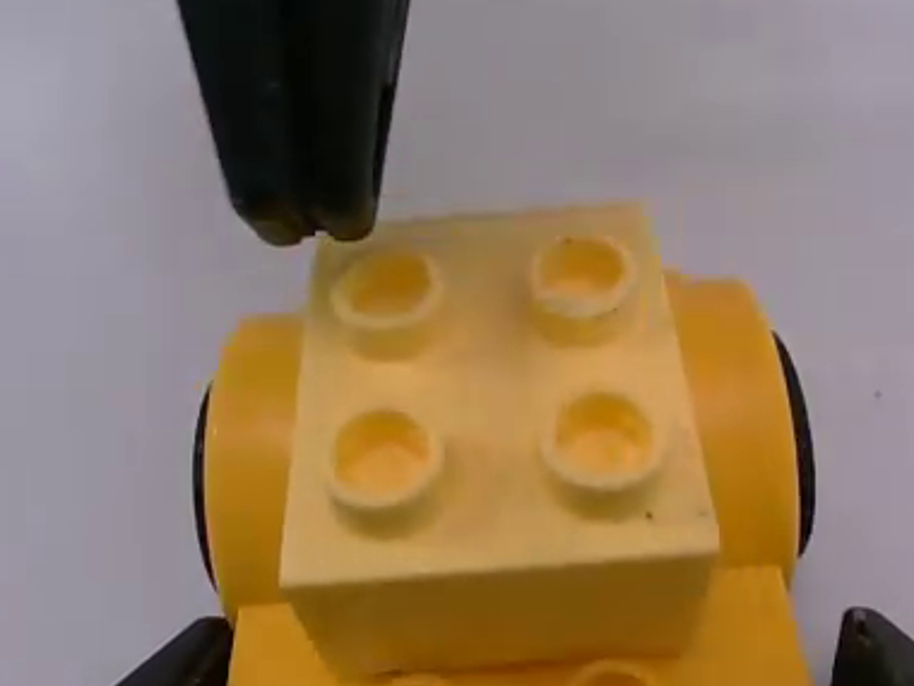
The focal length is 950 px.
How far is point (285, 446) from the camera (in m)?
0.089
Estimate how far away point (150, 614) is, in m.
0.113
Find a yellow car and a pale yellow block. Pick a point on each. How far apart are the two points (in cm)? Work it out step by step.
Yellow car: at (732, 629), depth: about 8.6 cm
Pale yellow block: at (496, 566), depth: about 7.1 cm
Offset in the image plane: about 2.3 cm
Depth offset = 8.6 - 7.1 = 1.5 cm
Total distance = sqrt(offset in the image plane^2 + depth offset^2) = sqrt(2.3^2 + 1.5^2) = 2.7 cm
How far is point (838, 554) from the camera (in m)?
0.114
